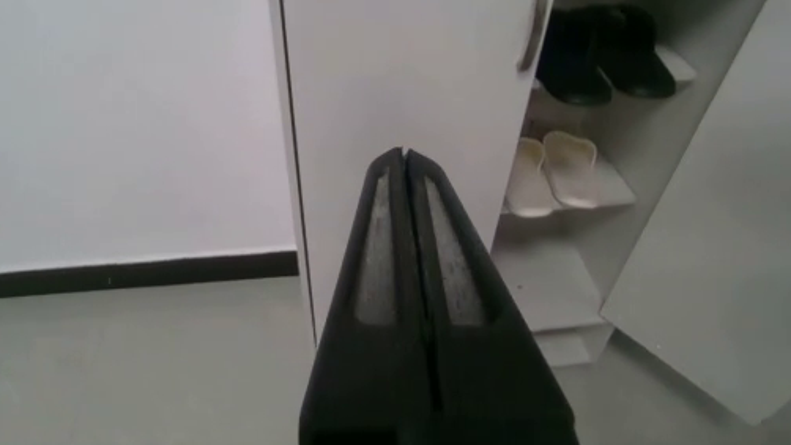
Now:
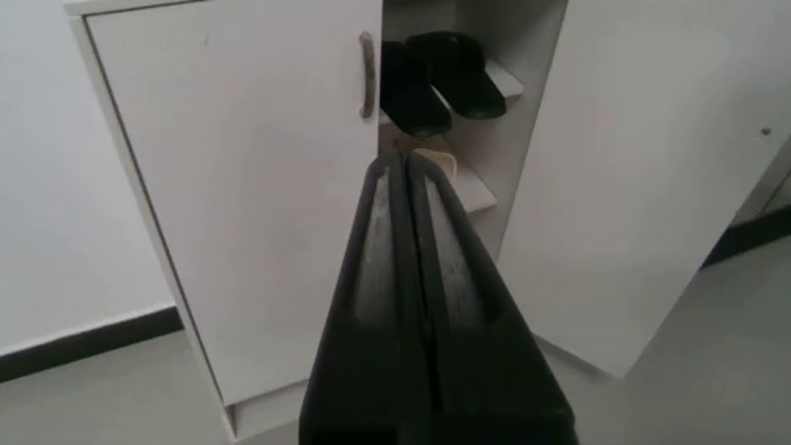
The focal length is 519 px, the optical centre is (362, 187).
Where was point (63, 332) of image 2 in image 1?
[183, 255]
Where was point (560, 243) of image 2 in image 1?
[708, 255]
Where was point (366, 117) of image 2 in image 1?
[522, 71]
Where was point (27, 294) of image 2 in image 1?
[160, 212]
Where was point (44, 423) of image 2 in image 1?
[154, 334]
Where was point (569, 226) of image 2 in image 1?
[724, 236]
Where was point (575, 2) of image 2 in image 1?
out of view
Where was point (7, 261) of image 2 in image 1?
[149, 177]
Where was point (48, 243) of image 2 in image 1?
[186, 168]
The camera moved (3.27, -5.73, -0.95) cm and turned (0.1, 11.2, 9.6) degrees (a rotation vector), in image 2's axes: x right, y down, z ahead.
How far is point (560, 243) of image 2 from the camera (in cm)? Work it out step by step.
In image 1: (708, 255)
Lens distortion: small
With the camera's turn undone = (708, 255) rotated by (-0.1, -11.2, -9.6) degrees = (583, 204)
Shift in y = 204 - 243 = -39 px
Pixels from centre = 204 - 187 = 17 px
Depth = (focal length * move down - pixels from centre * move ahead) / shift = (519 * (-5.73) - 17 * (-0.95)) / (-39) = (-2973.87 - (-16.15)) / (-39) = -2957.72 / (-39) = 75.8 cm
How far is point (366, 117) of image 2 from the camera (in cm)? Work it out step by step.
In image 1: (522, 71)
Lens distortion: small
With the camera's turn undone = (522, 71) rotated by (-0.1, -11.2, -9.6) degrees = (396, 60)
Shift in y = 60 - 117 = -57 px
Pixels from centre = 60 - 187 = -127 px
Depth = (focal length * move down - pixels from centre * move ahead) / shift = (519 * (-5.73) - (-127) * (-0.95)) / (-57) = (-2973.87 - 120.65) / (-57) = -3094.52 / (-57) = 54.3 cm
